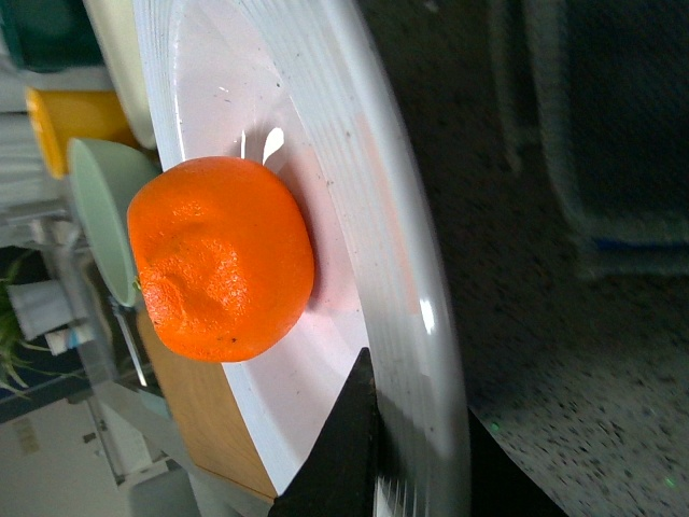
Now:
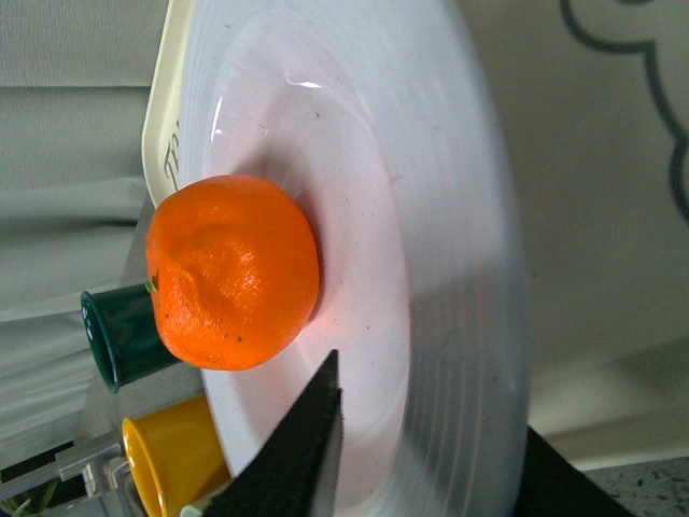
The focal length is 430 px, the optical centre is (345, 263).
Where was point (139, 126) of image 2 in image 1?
out of view
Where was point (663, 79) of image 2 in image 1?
out of view
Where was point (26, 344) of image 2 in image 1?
out of view
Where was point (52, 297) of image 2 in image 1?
out of view
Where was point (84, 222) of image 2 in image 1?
out of view
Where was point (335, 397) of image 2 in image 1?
on the gripper
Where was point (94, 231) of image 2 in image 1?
out of view
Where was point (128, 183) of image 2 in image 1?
out of view
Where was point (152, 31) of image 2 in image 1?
out of view
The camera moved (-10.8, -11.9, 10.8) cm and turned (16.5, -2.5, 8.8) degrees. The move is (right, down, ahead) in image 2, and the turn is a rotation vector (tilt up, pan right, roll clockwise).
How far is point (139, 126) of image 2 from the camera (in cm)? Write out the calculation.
Match in image 1: out of view, so can't triangulate
Depth ≈ 29.5 cm
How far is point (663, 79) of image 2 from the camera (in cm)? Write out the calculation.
Match in image 1: out of view, so can't triangulate
Depth ≈ 7.9 cm
